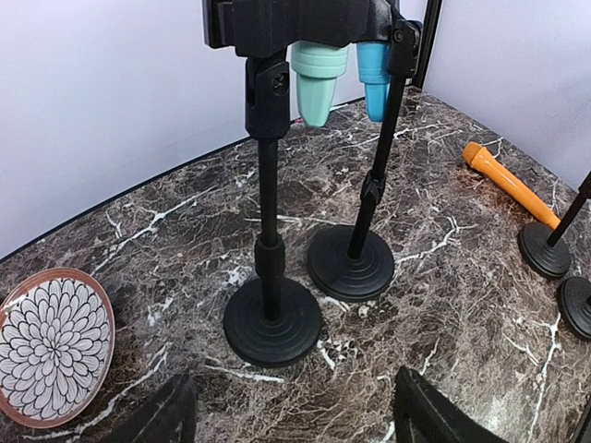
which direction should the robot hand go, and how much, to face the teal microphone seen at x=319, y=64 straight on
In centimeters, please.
1.3 cm right and 10.2 cm up.
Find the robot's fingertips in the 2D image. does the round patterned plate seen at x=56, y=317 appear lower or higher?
Higher.
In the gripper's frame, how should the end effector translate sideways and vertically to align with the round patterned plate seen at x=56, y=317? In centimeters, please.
30.0 cm left and 15.4 cm down.
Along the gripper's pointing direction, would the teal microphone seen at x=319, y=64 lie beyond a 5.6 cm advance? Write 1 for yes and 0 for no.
1
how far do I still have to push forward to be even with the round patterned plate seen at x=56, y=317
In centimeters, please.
17.8 cm.
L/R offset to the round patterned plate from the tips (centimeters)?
30.0 cm left.
